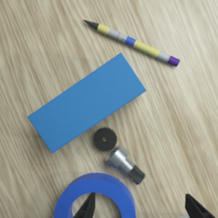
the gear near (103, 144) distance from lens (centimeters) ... 30.1
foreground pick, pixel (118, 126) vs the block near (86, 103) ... block near (86, 103)
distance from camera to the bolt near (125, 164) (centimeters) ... 28.6
